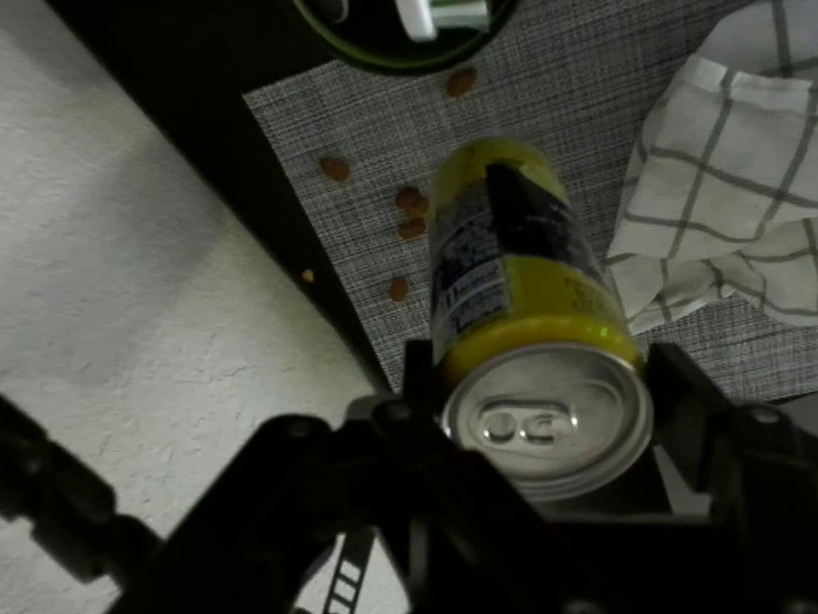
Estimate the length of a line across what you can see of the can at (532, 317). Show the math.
True size ≈ 4.9 cm
Endpoints: (430, 337), (618, 301)
Size in the image = √((618 - 430)² + (337 - 301)²) = 191 px
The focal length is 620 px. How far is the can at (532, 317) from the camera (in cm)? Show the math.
Distance from the camera = focal length × true size / size in the image = 620 × 4.9 / 191 = 15.9 cm
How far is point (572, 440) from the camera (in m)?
0.156
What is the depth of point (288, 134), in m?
0.355
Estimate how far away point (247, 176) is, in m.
0.373
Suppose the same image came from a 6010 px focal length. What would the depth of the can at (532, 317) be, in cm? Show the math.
Distance from the camera = focal length × true size / size in the image = 6010 × 4.9 / 191 = 154.2 cm
